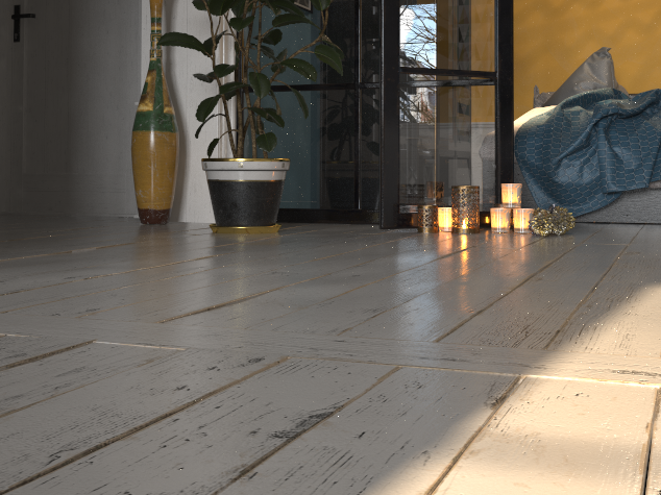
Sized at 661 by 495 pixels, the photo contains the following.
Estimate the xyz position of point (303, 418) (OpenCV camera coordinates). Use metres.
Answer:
(-0.03, 0.17, 0.97)

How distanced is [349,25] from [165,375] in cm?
326

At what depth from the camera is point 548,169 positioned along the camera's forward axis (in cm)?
426

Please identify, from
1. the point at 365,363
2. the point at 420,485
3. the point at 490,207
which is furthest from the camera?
the point at 490,207

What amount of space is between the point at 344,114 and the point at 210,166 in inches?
34.2

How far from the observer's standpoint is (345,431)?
916 millimetres

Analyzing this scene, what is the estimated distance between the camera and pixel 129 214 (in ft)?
16.2

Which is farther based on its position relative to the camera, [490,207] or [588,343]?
[490,207]

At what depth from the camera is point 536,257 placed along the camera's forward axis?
2.63 m

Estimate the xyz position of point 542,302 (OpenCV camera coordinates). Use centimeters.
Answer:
(41, 10, 178)

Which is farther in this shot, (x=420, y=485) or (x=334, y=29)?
(x=334, y=29)

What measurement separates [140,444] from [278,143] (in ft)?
11.6

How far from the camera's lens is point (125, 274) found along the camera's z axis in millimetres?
2253

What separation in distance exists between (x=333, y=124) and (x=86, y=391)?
10.7 feet

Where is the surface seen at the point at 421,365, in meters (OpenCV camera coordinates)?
(0.12, 0.15, 1.21)

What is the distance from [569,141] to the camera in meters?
4.30

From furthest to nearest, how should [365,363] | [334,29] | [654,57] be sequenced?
1. [654,57]
2. [334,29]
3. [365,363]

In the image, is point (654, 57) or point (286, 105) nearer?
point (286, 105)

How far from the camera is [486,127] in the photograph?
3897 millimetres

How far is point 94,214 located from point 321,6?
6.17ft

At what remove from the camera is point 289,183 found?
4.36m

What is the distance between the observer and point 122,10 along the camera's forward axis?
4878 mm

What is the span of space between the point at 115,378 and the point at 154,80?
10.4ft
